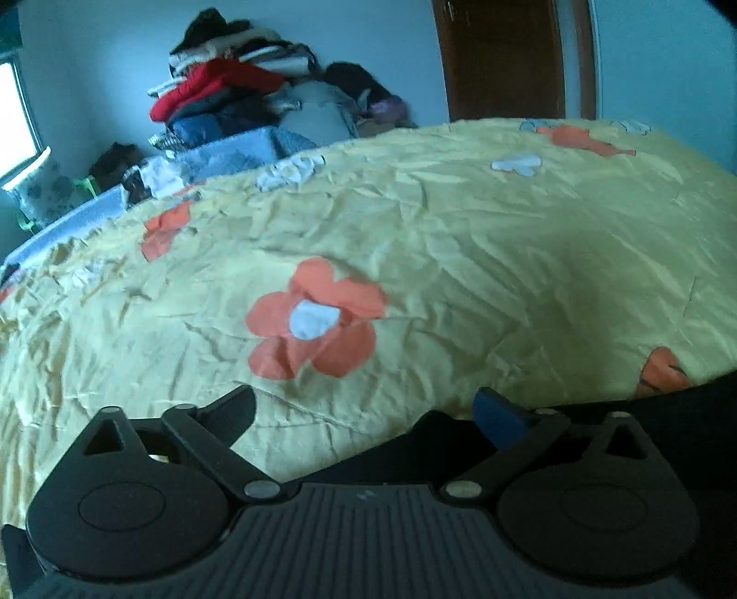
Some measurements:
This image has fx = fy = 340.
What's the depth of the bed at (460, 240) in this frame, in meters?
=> 0.238 m
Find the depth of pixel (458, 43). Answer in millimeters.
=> 1608 mm
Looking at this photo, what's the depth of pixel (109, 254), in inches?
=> 15.3 in
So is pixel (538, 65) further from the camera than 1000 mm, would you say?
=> yes
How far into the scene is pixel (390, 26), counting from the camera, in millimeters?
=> 1592 mm
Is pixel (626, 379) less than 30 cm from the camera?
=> yes
